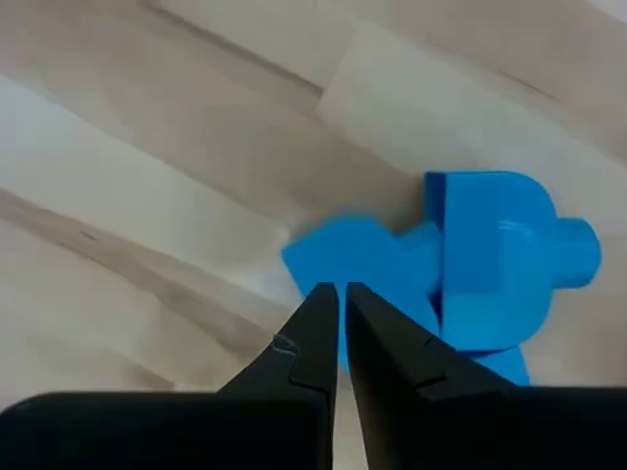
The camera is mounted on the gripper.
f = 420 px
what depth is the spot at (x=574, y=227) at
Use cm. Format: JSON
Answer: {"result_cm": 15.1}
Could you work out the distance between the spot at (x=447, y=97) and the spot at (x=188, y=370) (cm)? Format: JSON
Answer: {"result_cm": 16.0}
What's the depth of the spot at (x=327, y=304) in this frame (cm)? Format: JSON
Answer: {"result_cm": 9.0}
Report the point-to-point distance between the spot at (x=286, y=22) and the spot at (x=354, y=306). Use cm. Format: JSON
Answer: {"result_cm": 12.3}
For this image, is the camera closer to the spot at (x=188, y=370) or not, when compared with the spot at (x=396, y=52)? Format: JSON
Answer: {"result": false}
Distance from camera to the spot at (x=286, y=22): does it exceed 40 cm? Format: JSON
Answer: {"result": false}
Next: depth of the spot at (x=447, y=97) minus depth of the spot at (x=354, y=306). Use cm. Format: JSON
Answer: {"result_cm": 7.6}
